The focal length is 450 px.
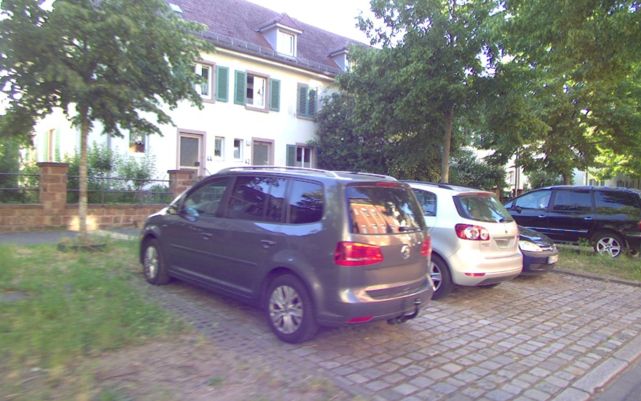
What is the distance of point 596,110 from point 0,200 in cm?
2302

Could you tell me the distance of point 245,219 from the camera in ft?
15.9

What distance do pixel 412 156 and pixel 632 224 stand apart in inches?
287

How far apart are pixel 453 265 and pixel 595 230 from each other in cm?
771

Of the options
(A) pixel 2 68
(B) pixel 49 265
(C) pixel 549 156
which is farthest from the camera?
(C) pixel 549 156

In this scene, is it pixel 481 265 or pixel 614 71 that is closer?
pixel 481 265

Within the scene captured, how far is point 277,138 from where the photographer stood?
20068 mm

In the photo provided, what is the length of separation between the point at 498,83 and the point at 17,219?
1324 centimetres

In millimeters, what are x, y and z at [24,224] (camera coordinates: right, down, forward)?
(-6690, 538, 9721)

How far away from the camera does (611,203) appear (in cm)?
1255

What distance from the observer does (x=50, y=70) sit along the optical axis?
18.0 ft

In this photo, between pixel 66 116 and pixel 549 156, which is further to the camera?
pixel 549 156

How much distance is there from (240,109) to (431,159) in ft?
26.7

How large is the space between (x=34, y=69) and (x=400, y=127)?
1426 centimetres

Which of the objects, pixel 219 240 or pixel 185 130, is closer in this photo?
pixel 219 240

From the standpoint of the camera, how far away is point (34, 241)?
813 centimetres

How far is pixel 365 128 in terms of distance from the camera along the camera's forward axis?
63.2 feet

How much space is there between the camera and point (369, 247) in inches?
165

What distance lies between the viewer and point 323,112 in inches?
825

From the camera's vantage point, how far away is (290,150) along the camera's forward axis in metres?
20.6

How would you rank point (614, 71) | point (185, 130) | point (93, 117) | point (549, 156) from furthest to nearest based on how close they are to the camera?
1. point (549, 156)
2. point (185, 130)
3. point (614, 71)
4. point (93, 117)

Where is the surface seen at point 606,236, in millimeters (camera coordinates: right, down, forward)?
(6995, 858, 11873)

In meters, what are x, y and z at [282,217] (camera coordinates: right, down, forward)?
(-0.39, 0.17, 4.56)
